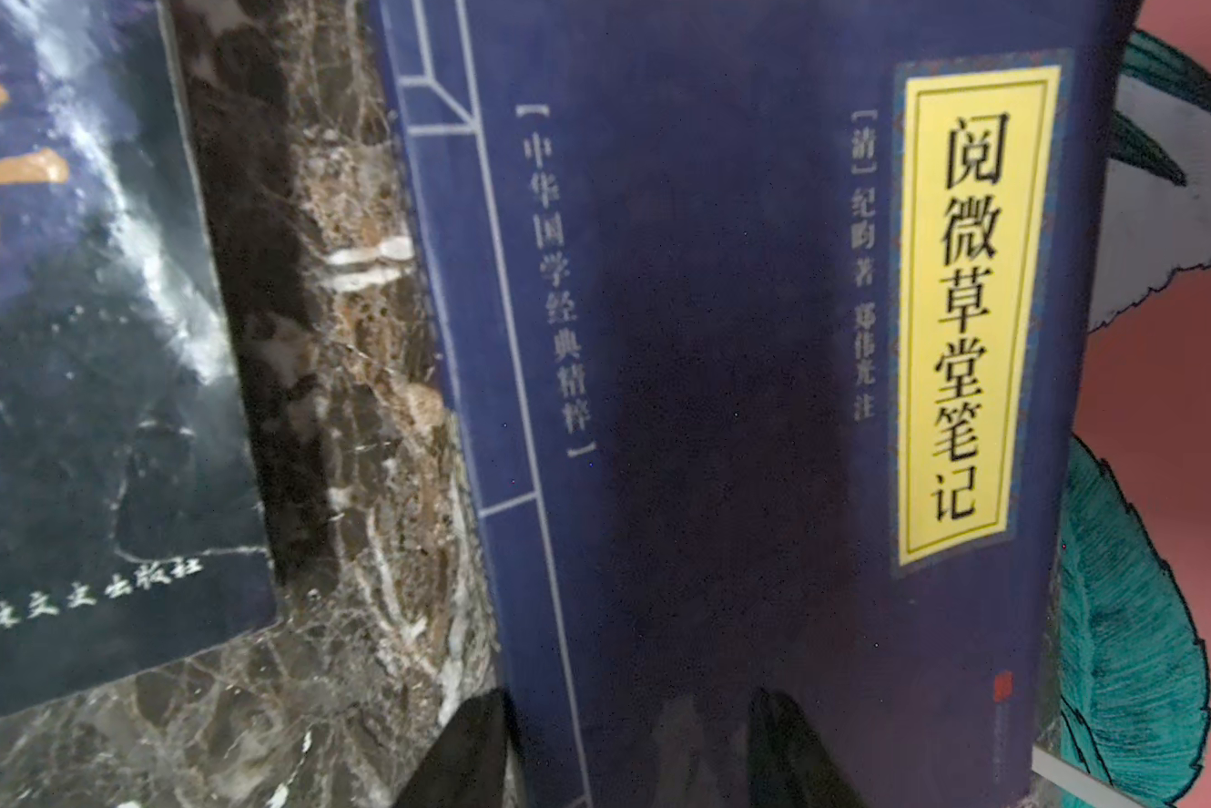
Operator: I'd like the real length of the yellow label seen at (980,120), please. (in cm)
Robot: Probably 9.2 centimetres.
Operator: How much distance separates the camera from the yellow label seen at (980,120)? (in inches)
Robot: Estimated at 4.5 inches.
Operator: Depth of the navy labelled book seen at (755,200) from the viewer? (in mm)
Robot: The camera is 104 millimetres from the navy labelled book seen at (755,200).
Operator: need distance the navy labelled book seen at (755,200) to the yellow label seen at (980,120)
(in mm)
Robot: It comes to 48 millimetres.
